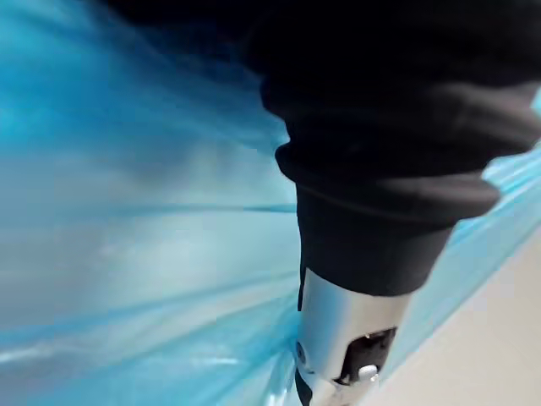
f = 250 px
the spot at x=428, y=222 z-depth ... 3 inches
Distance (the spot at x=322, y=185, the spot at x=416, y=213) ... 1 inch
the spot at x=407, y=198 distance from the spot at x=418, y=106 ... 1 inch
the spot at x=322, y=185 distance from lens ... 3 inches
